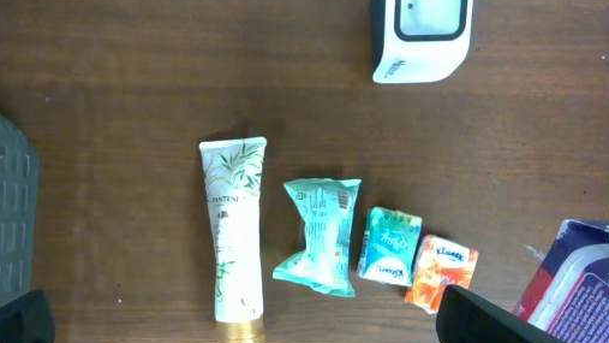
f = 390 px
**Question:** In end-effector terms, how much left/right and up/down until the tool tip points at the gold cap (cm)? Just the number. Count left and down as positive.
**Answer:** [+0.7, +23.6]

**Question:** How far does the arm still need to advance before the fingertips are even with the gold cap (cm)? Just the number.
**Answer:** 19.9

**Question:** Moving forward 10 cm along where it's aimed, does the hand stay short of the teal pouch at <315, 267>? Reply YES or NO.
**Answer:** YES.

